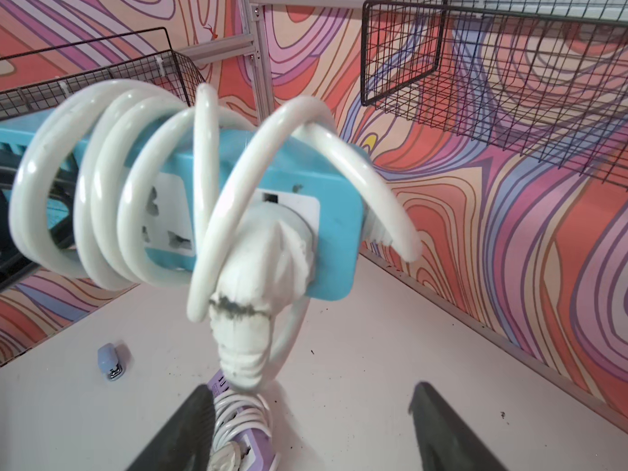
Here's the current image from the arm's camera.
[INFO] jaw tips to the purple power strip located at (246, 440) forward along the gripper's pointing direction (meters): 0.16
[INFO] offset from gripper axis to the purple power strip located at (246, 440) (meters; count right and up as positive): (-0.08, -0.30)
